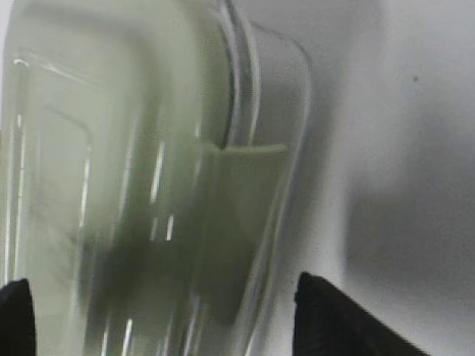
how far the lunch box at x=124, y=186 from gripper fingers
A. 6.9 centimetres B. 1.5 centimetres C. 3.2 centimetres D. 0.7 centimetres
C

